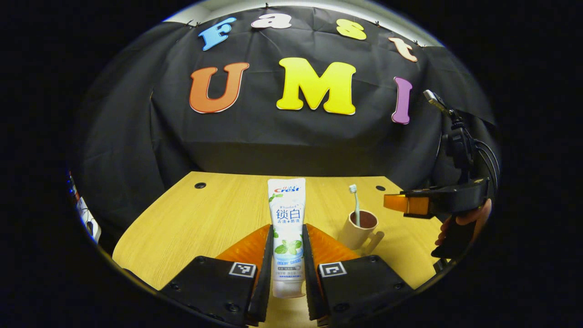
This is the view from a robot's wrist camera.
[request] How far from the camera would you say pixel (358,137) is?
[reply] ~61.3cm
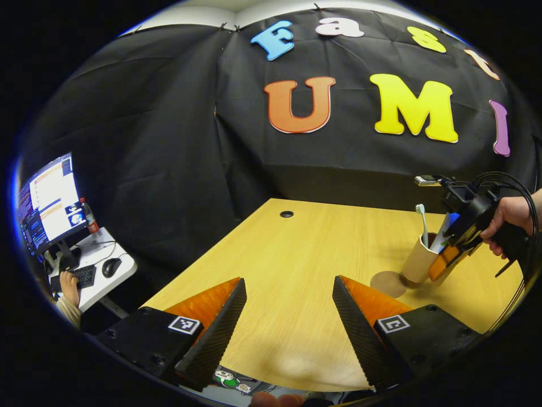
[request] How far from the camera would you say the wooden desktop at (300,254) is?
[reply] ~43.1cm
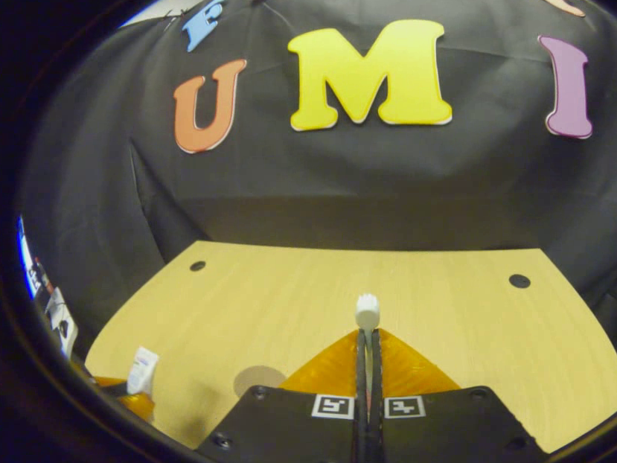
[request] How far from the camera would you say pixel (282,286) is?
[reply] ~49.9cm
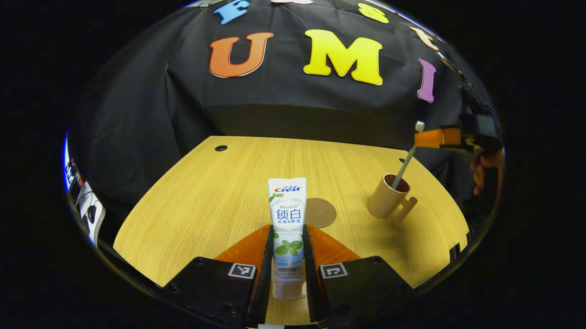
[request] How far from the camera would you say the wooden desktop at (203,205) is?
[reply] ~28.3cm
